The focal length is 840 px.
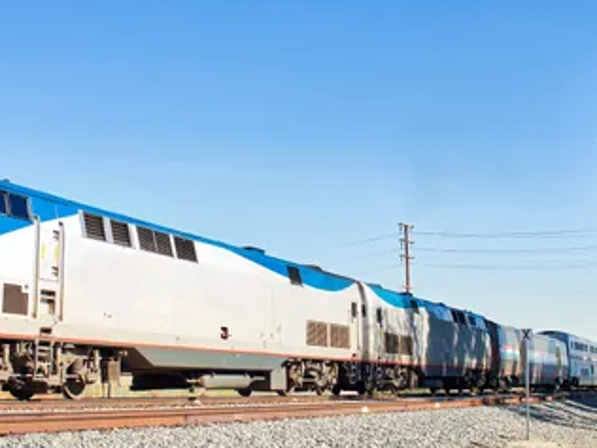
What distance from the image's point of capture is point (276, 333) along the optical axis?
24.6m

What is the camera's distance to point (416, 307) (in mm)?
35431

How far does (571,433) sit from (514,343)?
25449mm

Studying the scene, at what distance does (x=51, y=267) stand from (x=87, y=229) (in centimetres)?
153

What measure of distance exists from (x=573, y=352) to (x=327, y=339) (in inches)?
1230

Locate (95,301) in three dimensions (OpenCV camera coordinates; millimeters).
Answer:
(-4213, 1607, 17234)

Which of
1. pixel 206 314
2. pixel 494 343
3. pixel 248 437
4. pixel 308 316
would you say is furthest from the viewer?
pixel 494 343

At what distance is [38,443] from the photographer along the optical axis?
33.9 ft

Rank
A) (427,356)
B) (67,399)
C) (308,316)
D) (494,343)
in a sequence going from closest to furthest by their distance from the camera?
1. (67,399)
2. (308,316)
3. (427,356)
4. (494,343)

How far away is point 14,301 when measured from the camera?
15142 millimetres

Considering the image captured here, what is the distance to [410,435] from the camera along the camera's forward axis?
53.5 ft

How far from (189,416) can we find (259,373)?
9751 mm

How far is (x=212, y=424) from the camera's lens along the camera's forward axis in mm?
14671

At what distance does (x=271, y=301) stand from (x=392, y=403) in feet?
15.4

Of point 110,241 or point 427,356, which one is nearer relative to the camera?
point 110,241

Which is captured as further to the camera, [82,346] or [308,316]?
[308,316]

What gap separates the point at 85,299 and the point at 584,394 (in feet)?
116

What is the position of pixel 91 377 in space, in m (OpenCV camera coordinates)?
(-4.34, 3.21, 17.42)

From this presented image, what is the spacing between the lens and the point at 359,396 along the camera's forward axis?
3035 centimetres

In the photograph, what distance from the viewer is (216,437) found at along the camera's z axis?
12818 millimetres

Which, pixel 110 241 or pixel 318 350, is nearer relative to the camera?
pixel 110 241

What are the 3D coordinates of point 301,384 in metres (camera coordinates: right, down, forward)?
(0.08, 5.01, 26.29)

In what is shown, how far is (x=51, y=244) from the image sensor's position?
53.7ft
